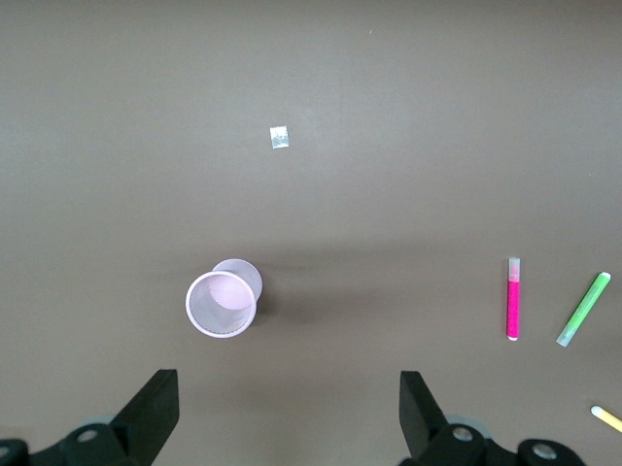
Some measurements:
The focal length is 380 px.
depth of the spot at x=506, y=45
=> 526 millimeters.
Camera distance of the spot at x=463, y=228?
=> 568 millimeters.
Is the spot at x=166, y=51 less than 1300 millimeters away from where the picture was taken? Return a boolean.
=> True
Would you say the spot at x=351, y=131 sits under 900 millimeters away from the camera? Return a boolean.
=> True
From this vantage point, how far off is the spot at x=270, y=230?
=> 567 millimeters.
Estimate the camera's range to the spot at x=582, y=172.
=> 556 millimeters.
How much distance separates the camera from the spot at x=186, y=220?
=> 563 millimeters.
